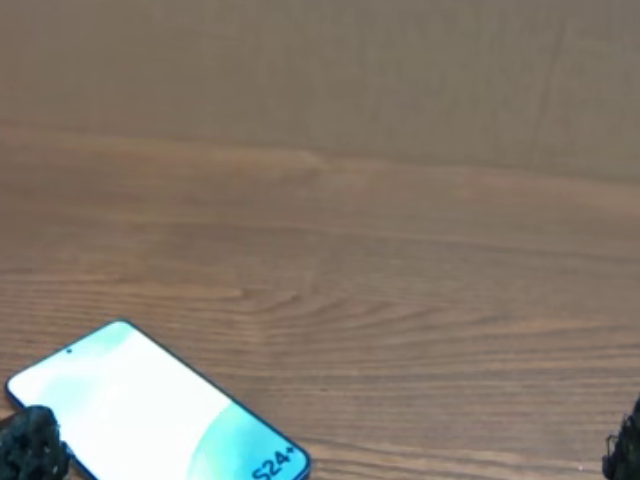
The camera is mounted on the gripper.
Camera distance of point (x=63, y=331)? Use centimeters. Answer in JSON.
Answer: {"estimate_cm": 36.3}
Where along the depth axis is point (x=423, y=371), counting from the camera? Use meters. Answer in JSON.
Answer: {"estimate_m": 0.344}
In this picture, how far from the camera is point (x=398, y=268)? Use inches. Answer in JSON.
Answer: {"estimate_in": 17.0}
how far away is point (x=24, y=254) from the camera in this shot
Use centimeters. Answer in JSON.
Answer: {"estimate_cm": 43.2}
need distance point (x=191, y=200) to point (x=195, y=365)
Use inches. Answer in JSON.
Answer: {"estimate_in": 8.0}
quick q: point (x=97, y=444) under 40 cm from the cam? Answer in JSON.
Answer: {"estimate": true}
